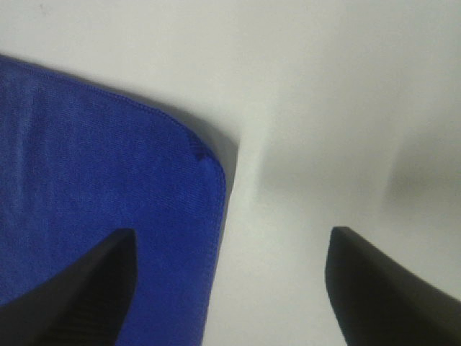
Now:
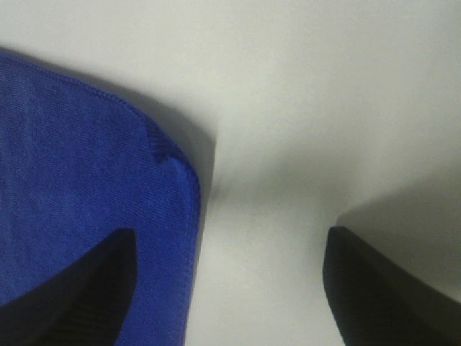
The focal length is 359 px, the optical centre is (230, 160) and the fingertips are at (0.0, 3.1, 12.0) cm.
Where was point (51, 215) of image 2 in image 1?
[90, 212]
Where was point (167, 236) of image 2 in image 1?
[195, 224]
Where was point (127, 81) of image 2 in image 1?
[165, 98]
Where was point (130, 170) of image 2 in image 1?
[165, 170]
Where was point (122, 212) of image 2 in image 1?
[156, 205]
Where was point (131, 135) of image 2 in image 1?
[168, 142]
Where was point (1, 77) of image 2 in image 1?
[52, 94]
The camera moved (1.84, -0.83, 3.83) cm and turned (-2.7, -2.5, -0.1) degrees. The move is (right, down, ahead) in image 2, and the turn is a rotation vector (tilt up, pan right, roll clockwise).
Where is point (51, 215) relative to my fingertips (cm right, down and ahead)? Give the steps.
Same point in image 1: (90, 212)
Lens distortion: small
With the camera's turn undone = (90, 212) rotated by (2.7, 2.5, 0.1) degrees = (108, 194)
Parallax in x = 108 - 51 = 57 px
Pixels from centre = 108 - 230 = -122 px
Depth = (focal length * move right - pixels from centre * move ahead) / parallax = (359 * 1.84 - (-122) * 3.83) / 57 = (660.56 - (-467.26)) / 57 = 1127.82 / 57 = 19.8 cm
Right of the camera = (x - centre x) * depth / focal length = (51 - 230) * 19.8 / 359 = -9.9 cm
Down from the camera = (y - centre y) * depth / focal length = (215 - 160) * 19.8 / 359 = 3.0 cm
Offset = (right, down, depth) - fingertips = (-9.9, 3.0, 19.8) - (0.0, 3.1, 12.0) = (-9.9, -0.1, 7.8) cm
Between the fingers? no
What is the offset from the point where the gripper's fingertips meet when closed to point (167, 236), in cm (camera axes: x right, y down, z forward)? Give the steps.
Same point in image 1: (195, 224)
Lens distortion: small
With the camera's turn undone = (195, 224) rotated by (2.7, 2.5, 0.1) degrees = (211, 206)
Parallax in x = 211 - 167 = 44 px
Pixels from centre = 211 - 230 = -19 px
Depth = (focal length * move right - pixels from centre * move ahead) / parallax = (359 * 1.84 - (-19) * 3.83) / 44 = (660.56 - (-72.77)) / 44 = 733.33 / 44 = 16.7 cm
Right of the camera = (x - centre x) * depth / focal length = (167 - 230) * 16.7 / 359 = -2.9 cm
Down from the camera = (y - centre y) * depth / focal length = (236 - 160) * 16.7 / 359 = 3.5 cm
Offset = (right, down, depth) - fingertips = (-2.9, 3.5, 16.7) - (0.0, 3.1, 12.0) = (-2.9, 0.4, 4.7) cm
Between the fingers? no
